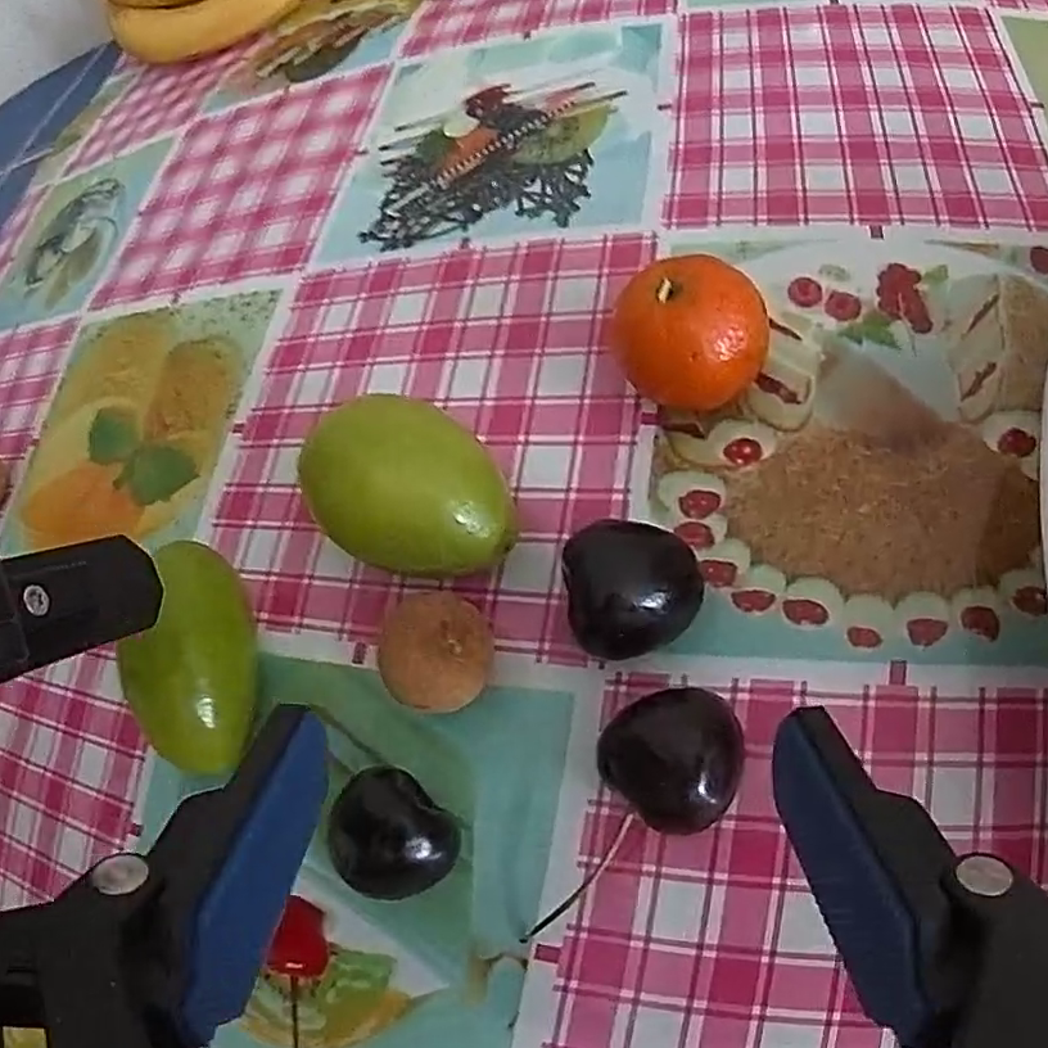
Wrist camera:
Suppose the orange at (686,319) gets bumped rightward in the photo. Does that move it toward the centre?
No
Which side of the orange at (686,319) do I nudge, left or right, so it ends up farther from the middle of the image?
Left
